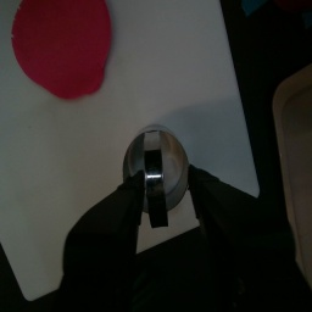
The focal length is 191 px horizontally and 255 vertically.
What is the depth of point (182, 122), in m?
0.185
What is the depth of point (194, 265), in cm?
20.5
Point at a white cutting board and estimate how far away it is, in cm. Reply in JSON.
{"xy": [184, 73], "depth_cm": 17.9}
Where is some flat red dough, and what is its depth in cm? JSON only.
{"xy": [59, 46], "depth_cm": 17.0}
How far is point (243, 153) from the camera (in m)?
0.189
